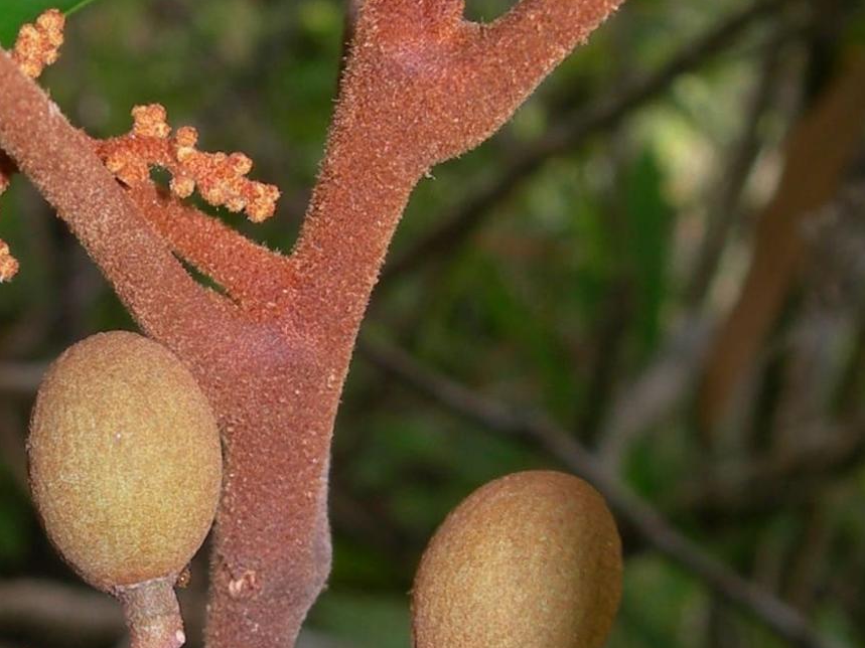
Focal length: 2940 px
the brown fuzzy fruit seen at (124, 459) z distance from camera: 21 cm
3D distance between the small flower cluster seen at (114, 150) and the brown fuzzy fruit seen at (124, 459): 2 cm
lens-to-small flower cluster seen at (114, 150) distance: 21 cm
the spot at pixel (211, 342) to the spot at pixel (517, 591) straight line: 3 cm
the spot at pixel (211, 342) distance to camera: 21 cm
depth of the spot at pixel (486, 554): 22 cm
